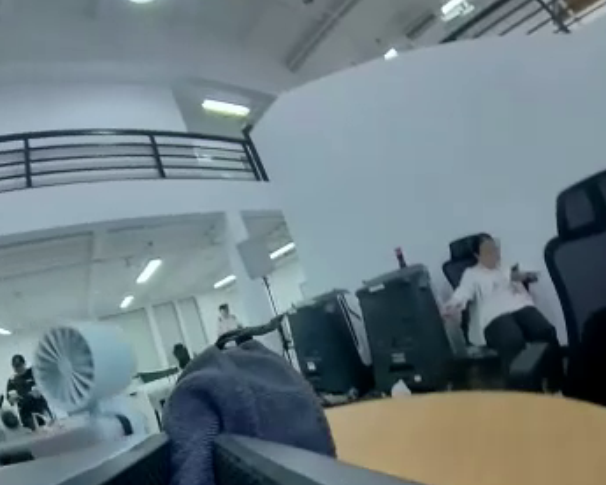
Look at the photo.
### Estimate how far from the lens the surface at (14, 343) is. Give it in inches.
108.9

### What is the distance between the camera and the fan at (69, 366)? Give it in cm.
11.4

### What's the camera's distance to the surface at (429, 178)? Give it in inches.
95.9

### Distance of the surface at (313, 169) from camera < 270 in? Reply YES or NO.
YES

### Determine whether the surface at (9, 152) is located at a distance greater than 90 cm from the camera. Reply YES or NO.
YES

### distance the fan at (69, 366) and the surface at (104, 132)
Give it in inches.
128.9

